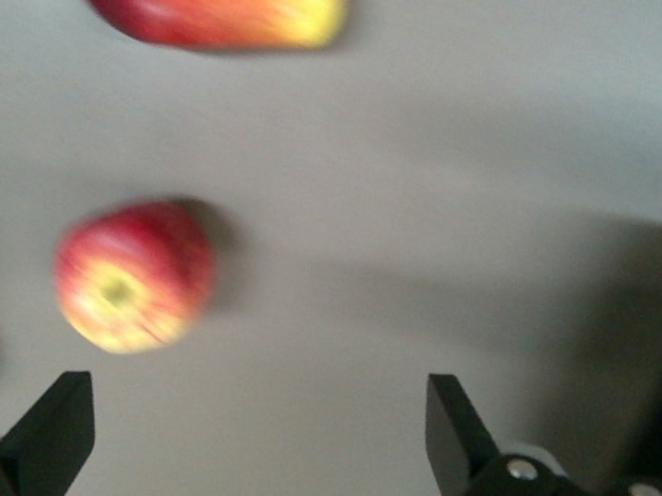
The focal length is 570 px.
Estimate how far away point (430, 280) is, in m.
0.297
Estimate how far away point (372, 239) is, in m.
0.297
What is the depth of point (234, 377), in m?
0.325
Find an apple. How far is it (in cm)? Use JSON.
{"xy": [133, 276], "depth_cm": 25.0}
